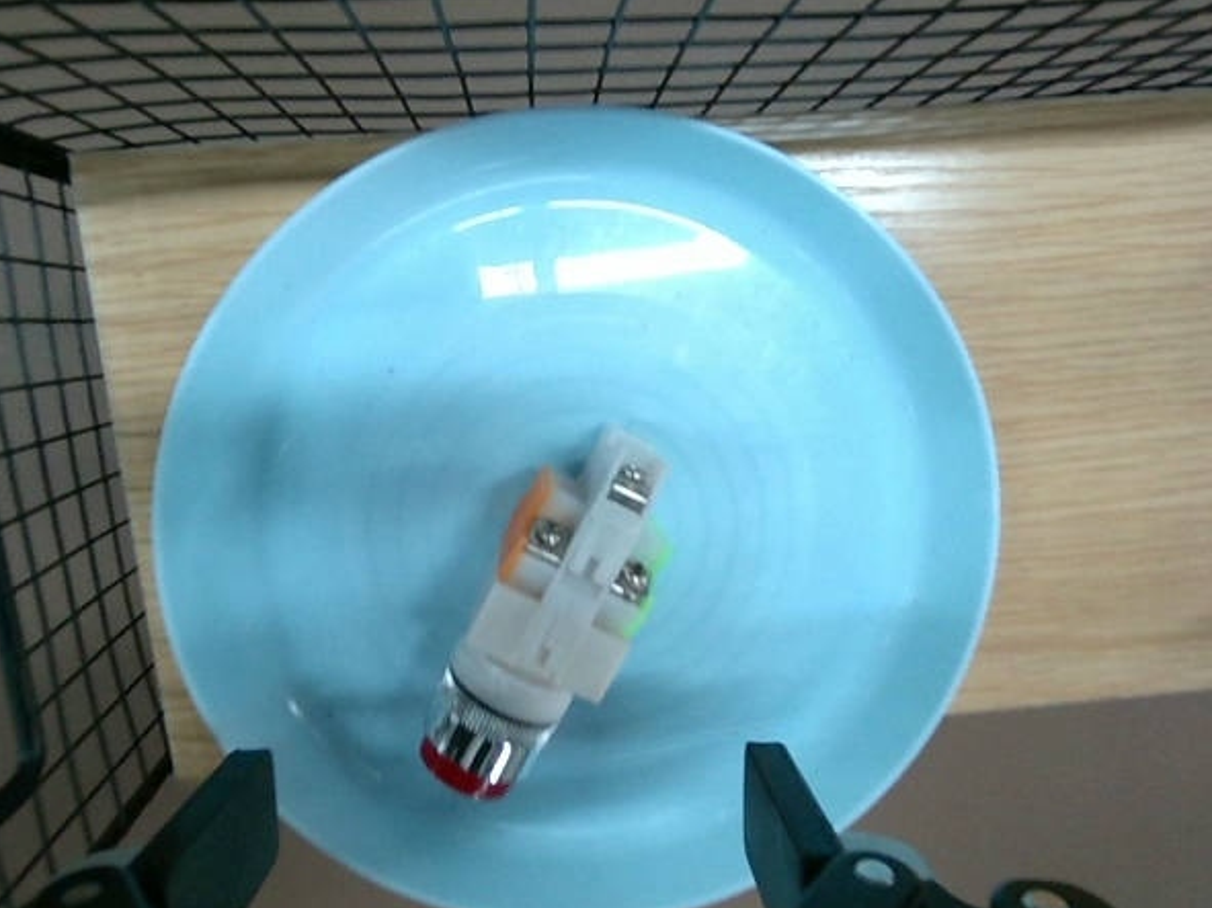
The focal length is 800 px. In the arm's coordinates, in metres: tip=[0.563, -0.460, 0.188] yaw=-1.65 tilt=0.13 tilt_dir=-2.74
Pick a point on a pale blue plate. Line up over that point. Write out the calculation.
Pale blue plate: pixel (314, 474)
Where the gripper would land: (514, 756)
Error right in the picture ≈ -0.045 m
Error up in the picture ≈ 0.056 m
Picture right, in the arm's axes = (cos(yaw), sin(yaw)) = (cos(-1.65), sin(-1.65)) = (-0.079, -0.997)
Picture up, in the arm's axes = (-sin(yaw), cos(yaw)) = (0.997, -0.079)
Move = error right × picture right + error up × picture up = -0.045 × (-0.079, -0.997) + 0.056 × (0.997, -0.079) = (0.059, 0.040) m
Target = tip + move = (0.563, -0.460) + (0.059, 0.040) = (0.622, -0.420) m
Length of the move = √(0.059² + 0.040²) = 0.071 m
Already lined up (within 0.02 m)? 0.071 ≥ 0.02, so no
